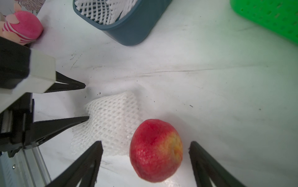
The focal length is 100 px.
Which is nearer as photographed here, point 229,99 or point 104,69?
point 229,99

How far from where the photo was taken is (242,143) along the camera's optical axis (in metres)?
0.118

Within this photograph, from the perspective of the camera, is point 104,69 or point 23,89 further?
point 104,69

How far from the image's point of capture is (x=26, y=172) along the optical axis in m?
0.249

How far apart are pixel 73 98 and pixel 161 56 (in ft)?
0.699

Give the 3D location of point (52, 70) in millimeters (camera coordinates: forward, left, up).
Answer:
(94, 84, 16)

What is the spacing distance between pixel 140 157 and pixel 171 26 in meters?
0.188

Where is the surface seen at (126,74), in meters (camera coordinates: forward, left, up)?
(0.194, 0.035, 0.026)

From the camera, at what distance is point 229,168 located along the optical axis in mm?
118

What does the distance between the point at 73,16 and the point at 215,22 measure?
380 millimetres

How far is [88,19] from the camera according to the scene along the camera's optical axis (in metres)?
0.167

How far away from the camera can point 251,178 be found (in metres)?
0.111

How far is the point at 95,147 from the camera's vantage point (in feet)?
0.288

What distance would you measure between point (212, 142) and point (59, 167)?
0.285 meters

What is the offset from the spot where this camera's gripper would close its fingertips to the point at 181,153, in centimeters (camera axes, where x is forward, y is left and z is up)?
(1.0, -3.5, -0.8)

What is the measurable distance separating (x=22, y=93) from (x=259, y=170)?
243mm

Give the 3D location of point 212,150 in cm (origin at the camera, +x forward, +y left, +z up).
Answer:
(12.7, -8.1, -6.9)

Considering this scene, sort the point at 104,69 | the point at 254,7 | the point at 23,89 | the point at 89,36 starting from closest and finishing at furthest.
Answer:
1. the point at 23,89
2. the point at 254,7
3. the point at 104,69
4. the point at 89,36

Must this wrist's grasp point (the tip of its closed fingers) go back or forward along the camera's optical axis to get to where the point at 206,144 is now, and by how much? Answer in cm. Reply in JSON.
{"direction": "forward", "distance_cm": 3.5}

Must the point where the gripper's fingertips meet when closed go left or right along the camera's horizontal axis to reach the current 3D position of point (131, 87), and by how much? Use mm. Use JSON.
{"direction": "left", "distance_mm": 25}

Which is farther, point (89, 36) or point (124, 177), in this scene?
point (89, 36)

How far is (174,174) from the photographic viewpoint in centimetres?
13.7

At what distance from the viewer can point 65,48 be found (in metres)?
0.294

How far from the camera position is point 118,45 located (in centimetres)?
21.8

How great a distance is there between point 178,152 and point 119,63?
171 mm

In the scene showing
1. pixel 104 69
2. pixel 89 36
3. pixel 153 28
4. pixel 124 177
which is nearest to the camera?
pixel 124 177

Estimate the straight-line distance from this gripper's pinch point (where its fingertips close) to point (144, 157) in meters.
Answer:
0.007
